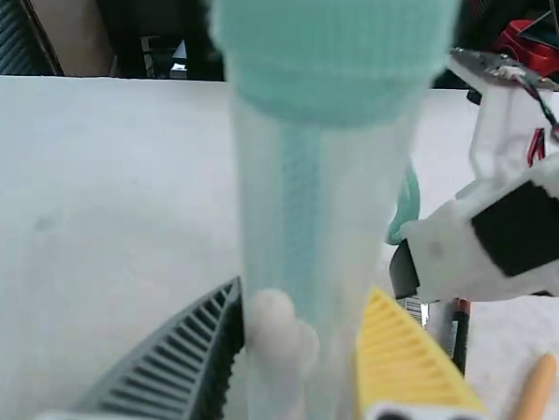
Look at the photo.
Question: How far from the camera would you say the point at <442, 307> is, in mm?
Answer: 276 millimeters

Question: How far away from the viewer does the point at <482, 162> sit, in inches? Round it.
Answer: 7 inches

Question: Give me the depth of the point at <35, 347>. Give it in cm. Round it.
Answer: 24 centimeters

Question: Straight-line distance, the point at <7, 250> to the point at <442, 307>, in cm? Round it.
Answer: 29 centimeters

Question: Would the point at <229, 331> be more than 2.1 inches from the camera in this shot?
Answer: yes

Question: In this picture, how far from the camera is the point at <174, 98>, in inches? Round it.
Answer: 17 inches

